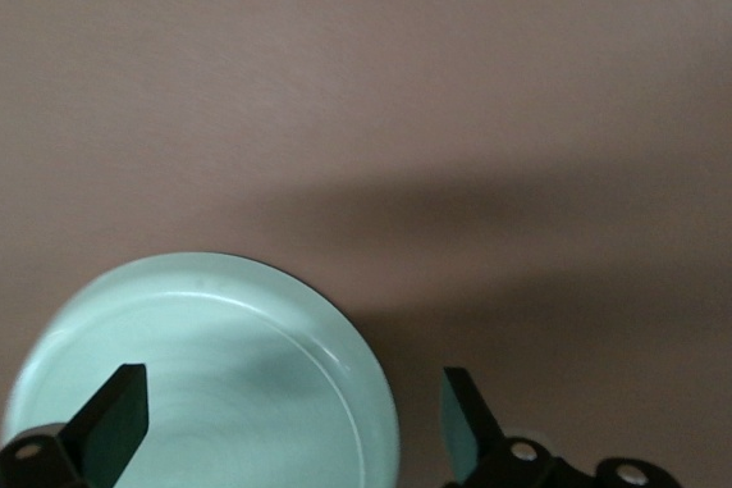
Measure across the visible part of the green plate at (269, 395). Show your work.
Physical span ≈ 16.0 cm
Edge pixels: (21, 372), (381, 372)
Span in pixels = 381 - 21 = 360 px
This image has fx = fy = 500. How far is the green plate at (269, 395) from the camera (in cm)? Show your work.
Depth = focal length * physical span / span in pixels = 500 * 16.0 / 360 = 22.2 cm
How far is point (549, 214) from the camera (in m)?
0.208
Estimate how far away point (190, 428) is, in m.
0.210
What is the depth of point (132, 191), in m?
0.213
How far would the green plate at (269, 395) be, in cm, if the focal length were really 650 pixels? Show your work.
Depth = focal length * physical span / span in pixels = 650 * 16.0 / 360 = 28.9 cm
